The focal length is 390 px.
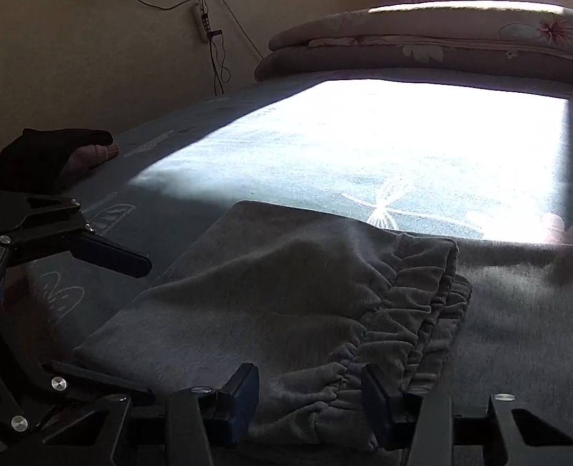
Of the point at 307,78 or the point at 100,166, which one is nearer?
the point at 100,166

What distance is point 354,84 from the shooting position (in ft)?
2.86

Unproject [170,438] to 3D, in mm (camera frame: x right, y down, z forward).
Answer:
(-24, 41, 70)

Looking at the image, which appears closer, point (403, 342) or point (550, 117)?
point (403, 342)

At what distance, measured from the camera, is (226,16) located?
1.76 meters

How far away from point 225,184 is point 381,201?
0.20 metres

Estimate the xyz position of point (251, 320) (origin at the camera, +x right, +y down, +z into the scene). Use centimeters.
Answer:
(-2.1, 5.1, 22.7)

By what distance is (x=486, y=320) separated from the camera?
19.3 cm

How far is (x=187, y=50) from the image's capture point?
167.7 centimetres

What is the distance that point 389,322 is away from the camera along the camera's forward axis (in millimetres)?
173

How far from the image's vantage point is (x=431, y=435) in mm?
68

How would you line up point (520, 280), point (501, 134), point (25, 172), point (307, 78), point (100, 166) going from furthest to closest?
point (307, 78) → point (100, 166) → point (25, 172) → point (501, 134) → point (520, 280)

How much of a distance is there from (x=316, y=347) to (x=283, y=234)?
4.35 inches

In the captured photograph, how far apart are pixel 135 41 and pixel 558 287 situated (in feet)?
5.83

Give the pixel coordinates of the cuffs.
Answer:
(397, 317)

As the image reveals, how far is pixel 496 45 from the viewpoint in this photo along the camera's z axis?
2.666 ft

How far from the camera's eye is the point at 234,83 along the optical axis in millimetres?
1890

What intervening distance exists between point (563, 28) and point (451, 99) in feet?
1.39
